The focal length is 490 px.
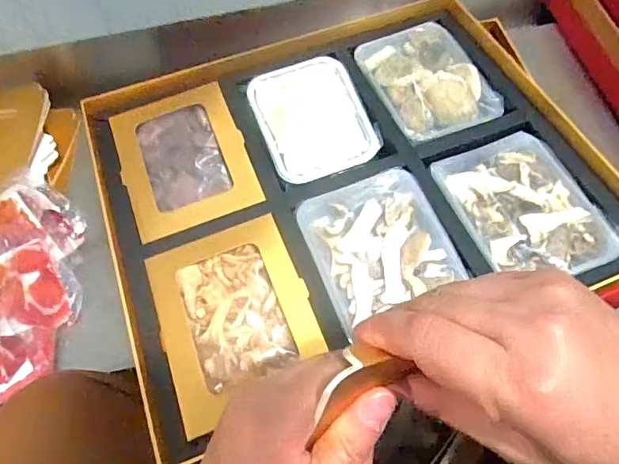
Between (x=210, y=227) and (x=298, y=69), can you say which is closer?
(x=210, y=227)

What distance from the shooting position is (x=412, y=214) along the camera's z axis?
474 millimetres

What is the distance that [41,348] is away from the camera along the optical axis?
559mm

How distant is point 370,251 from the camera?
459 millimetres

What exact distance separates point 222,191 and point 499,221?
0.278 meters

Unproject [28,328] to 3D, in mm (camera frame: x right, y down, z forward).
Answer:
(-325, 112, 564)

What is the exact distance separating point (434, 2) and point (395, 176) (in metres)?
0.270

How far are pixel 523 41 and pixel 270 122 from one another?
53.1 cm

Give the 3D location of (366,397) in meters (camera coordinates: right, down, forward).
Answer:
(0.025, 0.074, 0.218)

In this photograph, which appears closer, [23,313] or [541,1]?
[23,313]

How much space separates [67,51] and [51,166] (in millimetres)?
229

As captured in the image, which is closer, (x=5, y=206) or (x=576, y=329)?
(x=576, y=329)

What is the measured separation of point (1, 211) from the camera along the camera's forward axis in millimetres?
597

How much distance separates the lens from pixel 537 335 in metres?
0.180

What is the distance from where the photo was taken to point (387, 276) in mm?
447

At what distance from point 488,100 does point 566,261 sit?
21.7cm

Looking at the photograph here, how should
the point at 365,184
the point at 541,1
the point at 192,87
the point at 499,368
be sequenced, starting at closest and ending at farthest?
the point at 499,368
the point at 365,184
the point at 192,87
the point at 541,1

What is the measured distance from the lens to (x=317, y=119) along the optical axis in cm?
55.3

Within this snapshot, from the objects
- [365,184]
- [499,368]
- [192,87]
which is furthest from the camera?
[192,87]

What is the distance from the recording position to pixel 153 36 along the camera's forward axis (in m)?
0.823

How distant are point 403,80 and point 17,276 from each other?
511 mm

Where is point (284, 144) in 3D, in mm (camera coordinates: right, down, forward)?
(-28, -97, 543)

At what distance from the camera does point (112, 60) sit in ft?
2.714
